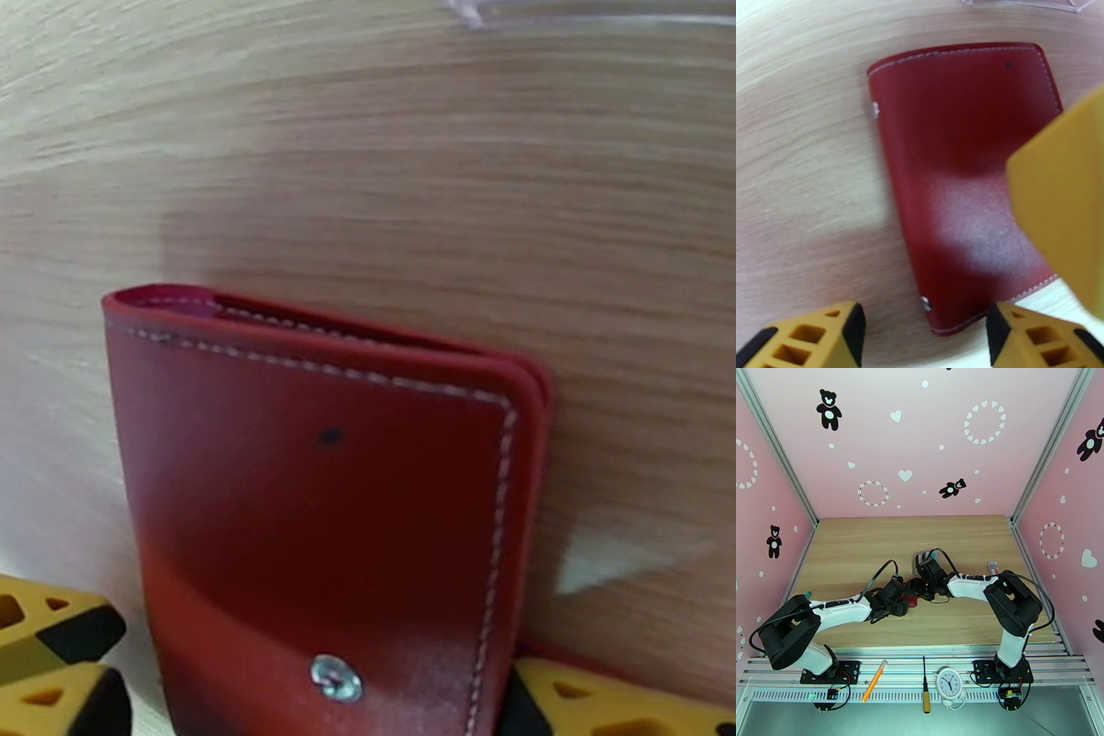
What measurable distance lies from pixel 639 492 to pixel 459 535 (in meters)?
0.024

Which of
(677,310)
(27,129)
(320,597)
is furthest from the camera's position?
(27,129)

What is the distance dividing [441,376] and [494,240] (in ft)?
0.070

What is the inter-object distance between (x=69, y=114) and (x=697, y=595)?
0.147 m

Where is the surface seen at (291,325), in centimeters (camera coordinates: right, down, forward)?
(-1.2, -0.7, 10.5)

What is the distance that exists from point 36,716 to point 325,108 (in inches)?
3.61

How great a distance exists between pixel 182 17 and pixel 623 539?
10.9 cm

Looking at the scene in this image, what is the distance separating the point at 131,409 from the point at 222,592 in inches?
1.33

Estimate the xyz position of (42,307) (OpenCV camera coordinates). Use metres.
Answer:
(-0.080, -0.015, 0.151)

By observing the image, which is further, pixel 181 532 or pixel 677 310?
pixel 181 532

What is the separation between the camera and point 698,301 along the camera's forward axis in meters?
0.070

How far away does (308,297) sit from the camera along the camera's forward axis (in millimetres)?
102

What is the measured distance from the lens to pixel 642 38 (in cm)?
6.5

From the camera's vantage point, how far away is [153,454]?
0.104 meters

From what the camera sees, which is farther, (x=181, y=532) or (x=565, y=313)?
(x=181, y=532)

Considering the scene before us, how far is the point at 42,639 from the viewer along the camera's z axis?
14.1 cm

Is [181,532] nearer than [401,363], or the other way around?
[401,363]

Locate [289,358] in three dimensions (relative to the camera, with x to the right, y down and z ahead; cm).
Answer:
(-1.0, -0.1, 8.3)

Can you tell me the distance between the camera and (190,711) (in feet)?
0.416

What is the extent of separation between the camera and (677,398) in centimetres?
7.4

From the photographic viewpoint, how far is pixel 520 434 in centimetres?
7.0

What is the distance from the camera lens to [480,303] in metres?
0.086

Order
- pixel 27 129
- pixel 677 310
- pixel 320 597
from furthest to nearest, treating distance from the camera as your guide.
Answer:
pixel 27 129 > pixel 320 597 > pixel 677 310
